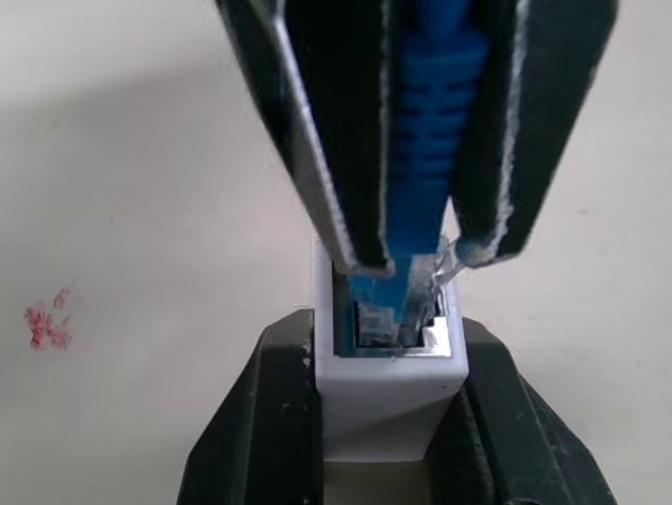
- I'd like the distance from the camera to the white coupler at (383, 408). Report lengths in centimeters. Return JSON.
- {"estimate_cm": 7.4}
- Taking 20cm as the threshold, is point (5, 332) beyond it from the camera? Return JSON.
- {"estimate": false}
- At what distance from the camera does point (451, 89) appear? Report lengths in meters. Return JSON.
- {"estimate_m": 0.049}
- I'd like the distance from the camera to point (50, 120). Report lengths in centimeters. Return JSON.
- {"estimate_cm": 13.4}
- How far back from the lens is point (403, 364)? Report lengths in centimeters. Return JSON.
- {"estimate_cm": 6.9}
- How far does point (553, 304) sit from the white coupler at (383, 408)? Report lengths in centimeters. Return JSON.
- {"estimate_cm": 4.7}
